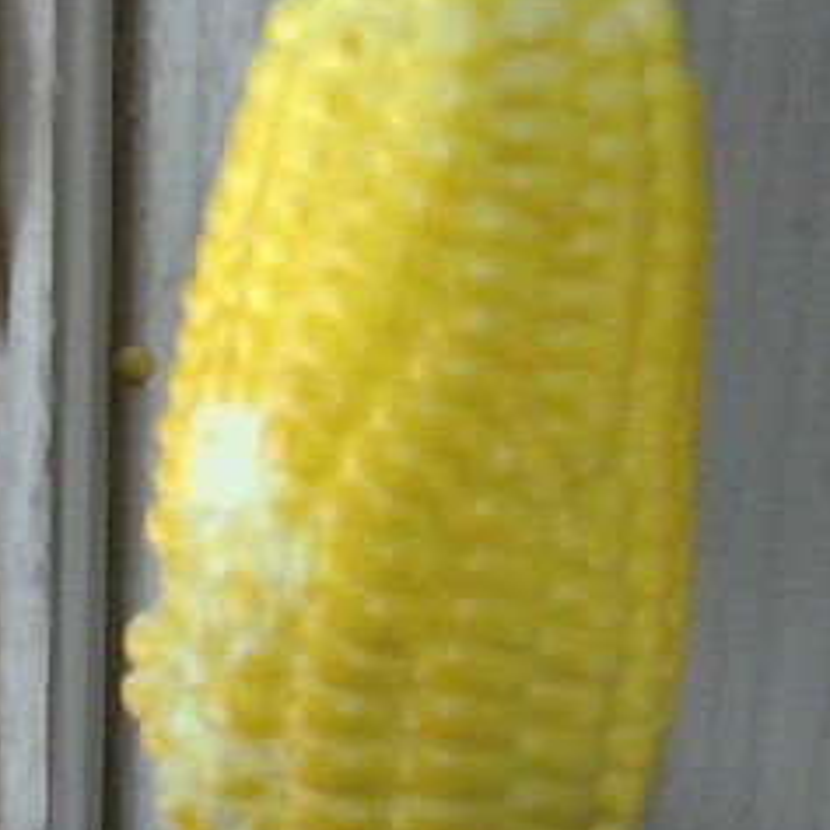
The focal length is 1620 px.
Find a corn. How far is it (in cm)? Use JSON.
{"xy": [404, 653], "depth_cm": 12.2}
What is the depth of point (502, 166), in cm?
12.1
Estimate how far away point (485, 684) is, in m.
0.12
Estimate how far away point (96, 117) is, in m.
0.21
